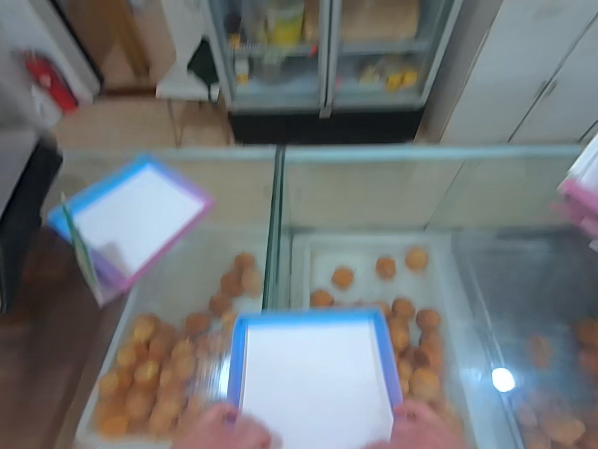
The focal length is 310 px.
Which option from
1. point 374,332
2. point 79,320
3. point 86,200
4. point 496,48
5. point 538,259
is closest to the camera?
point 374,332

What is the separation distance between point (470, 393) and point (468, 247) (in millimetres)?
390

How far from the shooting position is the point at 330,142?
2138 millimetres

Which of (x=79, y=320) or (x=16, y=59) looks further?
(x=16, y=59)

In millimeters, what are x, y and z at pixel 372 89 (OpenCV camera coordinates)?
(417, -766, 1776)

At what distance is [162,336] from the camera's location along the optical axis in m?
0.760

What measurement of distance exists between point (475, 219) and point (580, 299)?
31.7cm

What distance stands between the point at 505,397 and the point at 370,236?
0.523m

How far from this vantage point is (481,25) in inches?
59.39

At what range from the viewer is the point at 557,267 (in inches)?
33.62

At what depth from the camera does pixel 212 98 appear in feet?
6.102

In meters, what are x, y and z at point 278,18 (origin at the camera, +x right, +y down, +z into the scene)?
(-0.109, -1.097, 1.664)

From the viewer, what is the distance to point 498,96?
1805 mm

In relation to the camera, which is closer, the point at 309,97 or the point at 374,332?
the point at 374,332

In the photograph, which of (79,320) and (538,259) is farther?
(538,259)

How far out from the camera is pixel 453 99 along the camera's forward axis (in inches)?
71.97

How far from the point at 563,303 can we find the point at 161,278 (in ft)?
3.522

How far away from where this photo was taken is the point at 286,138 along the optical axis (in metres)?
2.093

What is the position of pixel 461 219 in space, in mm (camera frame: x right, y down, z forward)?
(478, -14, 918)

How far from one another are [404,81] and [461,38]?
1.070ft

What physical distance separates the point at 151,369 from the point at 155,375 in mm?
16

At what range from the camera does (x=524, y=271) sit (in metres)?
0.880

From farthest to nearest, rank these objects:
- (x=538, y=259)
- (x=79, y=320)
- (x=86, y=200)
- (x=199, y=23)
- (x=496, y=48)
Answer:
1. (x=199, y=23)
2. (x=496, y=48)
3. (x=538, y=259)
4. (x=79, y=320)
5. (x=86, y=200)
